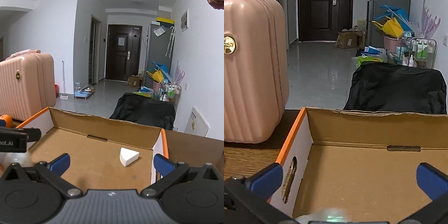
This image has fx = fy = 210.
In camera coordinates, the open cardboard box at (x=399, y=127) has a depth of 31.7 cm.
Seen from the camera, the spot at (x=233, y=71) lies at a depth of 26.2 cm.
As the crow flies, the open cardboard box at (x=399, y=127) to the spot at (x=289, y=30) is 405.2 cm.
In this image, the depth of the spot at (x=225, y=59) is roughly 25.3 cm.
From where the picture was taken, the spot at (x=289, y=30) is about 388.6 cm away.
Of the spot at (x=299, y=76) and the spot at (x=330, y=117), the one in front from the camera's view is the spot at (x=330, y=117).
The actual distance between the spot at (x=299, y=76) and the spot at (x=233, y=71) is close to 257.8 cm.
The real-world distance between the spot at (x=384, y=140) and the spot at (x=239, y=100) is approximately 23.4 cm.
